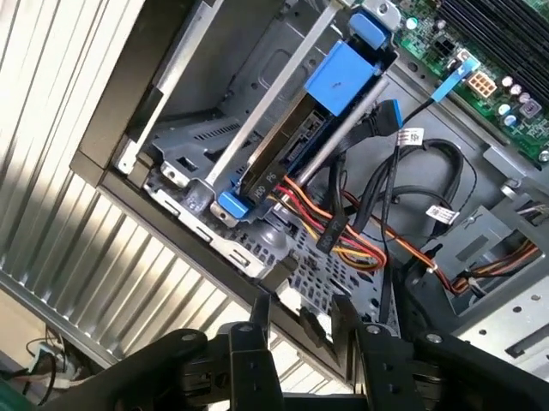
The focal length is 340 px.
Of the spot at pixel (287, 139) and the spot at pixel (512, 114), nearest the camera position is the spot at pixel (287, 139).
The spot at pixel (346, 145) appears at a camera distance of 23 cm.
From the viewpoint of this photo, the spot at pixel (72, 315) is 49 cm away.
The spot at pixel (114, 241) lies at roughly 42 cm from the camera.
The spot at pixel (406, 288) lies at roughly 27 cm from the camera.
